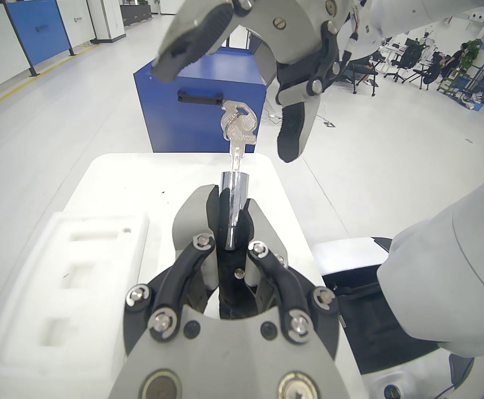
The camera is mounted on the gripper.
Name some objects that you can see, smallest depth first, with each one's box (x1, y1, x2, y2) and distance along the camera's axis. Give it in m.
white foam tray: [0, 212, 149, 399], 0.264 m
blue cabinet: [134, 48, 266, 152], 0.601 m
black office chair: [338, 56, 379, 96], 3.353 m
black office chair: [384, 43, 424, 83], 3.674 m

